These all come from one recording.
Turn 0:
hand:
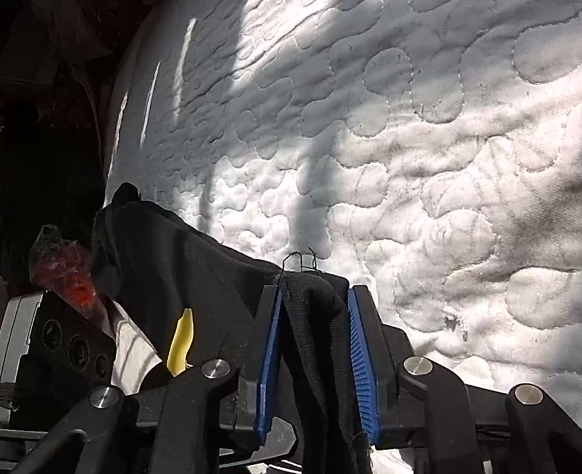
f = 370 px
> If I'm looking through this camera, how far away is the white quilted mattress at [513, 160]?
Approximately 3.0 in.
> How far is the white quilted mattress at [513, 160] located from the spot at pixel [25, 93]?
Approximately 51.7 in.
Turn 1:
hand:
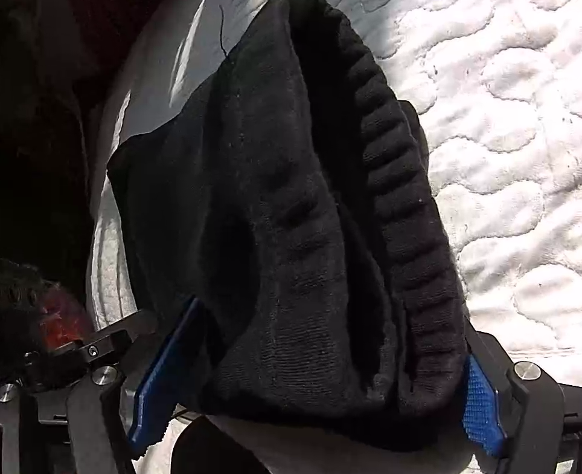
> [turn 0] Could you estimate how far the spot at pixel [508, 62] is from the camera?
Approximately 2.9 in.
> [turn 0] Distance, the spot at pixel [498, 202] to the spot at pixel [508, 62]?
Approximately 1.4 in.
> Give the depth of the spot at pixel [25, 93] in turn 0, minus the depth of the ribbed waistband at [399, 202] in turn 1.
31.9 in.
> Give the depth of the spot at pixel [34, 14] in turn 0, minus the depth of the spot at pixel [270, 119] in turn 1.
27.9 in.
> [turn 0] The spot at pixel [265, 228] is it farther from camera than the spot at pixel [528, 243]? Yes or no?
Yes.
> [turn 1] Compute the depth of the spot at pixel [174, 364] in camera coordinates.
Approximately 3.8 in.
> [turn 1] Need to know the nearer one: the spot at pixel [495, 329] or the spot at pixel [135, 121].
The spot at pixel [495, 329].
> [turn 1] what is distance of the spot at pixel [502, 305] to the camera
Approximately 3.6 in.
